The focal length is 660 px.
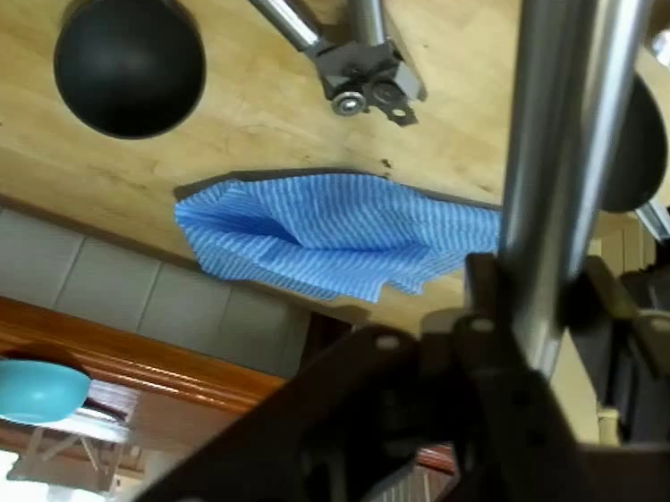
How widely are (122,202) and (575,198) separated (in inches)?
21.31

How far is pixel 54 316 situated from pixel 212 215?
5.60 inches

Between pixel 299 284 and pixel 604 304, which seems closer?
pixel 604 304

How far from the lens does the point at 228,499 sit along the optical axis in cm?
8.7

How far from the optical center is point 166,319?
0.763 m

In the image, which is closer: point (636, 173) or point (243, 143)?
point (636, 173)

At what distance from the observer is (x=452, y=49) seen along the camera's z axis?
14.74 inches

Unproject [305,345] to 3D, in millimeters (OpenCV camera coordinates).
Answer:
(-35, 118, 837)

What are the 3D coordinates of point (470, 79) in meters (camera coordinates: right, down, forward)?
(0.083, -0.105, 0.393)

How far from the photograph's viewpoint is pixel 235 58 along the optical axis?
16.54 inches

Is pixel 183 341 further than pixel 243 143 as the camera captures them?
Yes

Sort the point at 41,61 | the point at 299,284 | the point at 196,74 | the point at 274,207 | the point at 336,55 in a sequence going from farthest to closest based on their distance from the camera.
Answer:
the point at 299,284 > the point at 274,207 > the point at 41,61 > the point at 196,74 > the point at 336,55

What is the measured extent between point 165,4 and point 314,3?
85mm

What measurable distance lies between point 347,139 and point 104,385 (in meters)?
0.289

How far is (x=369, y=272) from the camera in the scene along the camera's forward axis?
580 mm

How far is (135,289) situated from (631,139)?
1.837 ft

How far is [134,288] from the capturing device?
754mm

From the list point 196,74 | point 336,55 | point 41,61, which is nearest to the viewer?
point 336,55

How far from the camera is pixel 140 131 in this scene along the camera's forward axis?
0.397 m

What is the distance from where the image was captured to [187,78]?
40.3 centimetres

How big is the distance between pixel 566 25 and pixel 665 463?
0.073m

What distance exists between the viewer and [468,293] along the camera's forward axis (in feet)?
0.484

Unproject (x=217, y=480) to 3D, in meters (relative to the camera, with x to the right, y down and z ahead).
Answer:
(-0.015, 0.030, 0.090)
